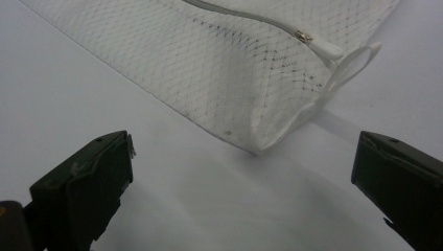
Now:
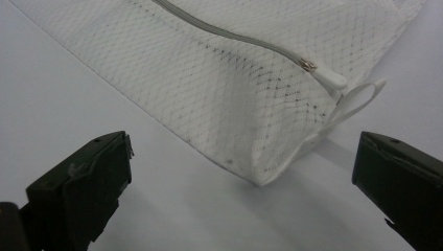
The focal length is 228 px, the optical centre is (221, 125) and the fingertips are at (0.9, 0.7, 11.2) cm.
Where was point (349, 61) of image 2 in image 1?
[345, 34]
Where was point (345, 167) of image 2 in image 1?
[342, 136]
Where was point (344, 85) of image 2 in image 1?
[340, 55]
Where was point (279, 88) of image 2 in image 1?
[276, 60]
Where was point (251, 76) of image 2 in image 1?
[247, 49]
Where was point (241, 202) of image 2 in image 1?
[241, 172]
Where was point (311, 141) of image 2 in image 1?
[309, 110]
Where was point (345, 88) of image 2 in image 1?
[341, 58]
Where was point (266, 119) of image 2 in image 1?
[264, 89]
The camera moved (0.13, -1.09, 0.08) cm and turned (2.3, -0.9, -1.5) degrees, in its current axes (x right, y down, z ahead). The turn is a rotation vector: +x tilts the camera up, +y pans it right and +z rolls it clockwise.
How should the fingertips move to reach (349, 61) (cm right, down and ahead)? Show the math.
Same point in image 1: (345, 34)
Lens distortion: small, but the parallax is too slight for a reliable depth
Estimated depth ~ 16.0 cm
Right of the camera = (x - centre x) * depth / focal length = (349 - 221) * 16.0 / 228 = 9.0 cm
Down from the camera = (y - centre y) * depth / focal length = (61 - 125) * 16.0 / 228 = -4.5 cm
Offset = (right, down, depth) - fingertips = (9.0, -4.5, 16.0) - (0.9, 0.7, 11.2) = (8.1, -5.2, 4.8) cm
Would the fingertips close on that exact spot? no
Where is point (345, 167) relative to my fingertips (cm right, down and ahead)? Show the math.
Same point in image 1: (342, 136)
Lens distortion: small
With the camera's turn undone = (342, 136) rotated by (-2.3, 0.9, 1.5) degrees = (347, 149)
Disparity in y = 149 - 167 = -18 px
Pixels from centre = 149 - 125 = 24 px
Depth = (focal length * move down - pixels from centre * move ahead) / disparity = (228 * (-1.09) - 24 * 0.08) / (-18) = (-248.52 - 1.92) / (-18) = -250.44 / (-18) = 13.9 cm
Right of the camera = (x - centre x) * depth / focal length = (345 - 221) * 13.9 / 228 = 7.6 cm
Down from the camera = (y - centre y) * depth / focal length = (167 - 125) * 13.9 / 228 = 2.6 cm
Offset = (right, down, depth) - fingertips = (7.6, 2.6, 13.9) - (0.9, 0.7, 11.2) = (6.7, 1.9, 2.7) cm
Would the fingertips close on that exact spot? no
